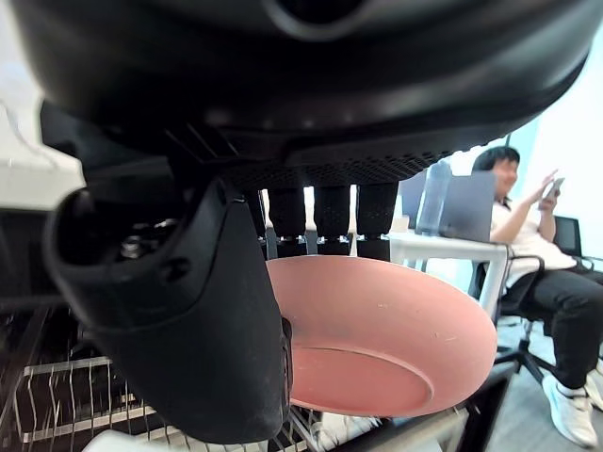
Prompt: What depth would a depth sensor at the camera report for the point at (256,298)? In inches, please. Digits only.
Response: 2.9

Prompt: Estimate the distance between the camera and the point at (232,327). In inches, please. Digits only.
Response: 2.6

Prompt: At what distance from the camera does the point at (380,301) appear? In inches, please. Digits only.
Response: 4.4

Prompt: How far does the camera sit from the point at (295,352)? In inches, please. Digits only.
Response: 6.2

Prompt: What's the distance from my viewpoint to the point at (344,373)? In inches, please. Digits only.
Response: 6.7

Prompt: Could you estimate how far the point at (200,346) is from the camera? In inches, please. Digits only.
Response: 2.4

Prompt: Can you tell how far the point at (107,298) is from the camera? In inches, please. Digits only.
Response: 1.9

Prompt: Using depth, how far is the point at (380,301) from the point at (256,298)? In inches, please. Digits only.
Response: 2.3

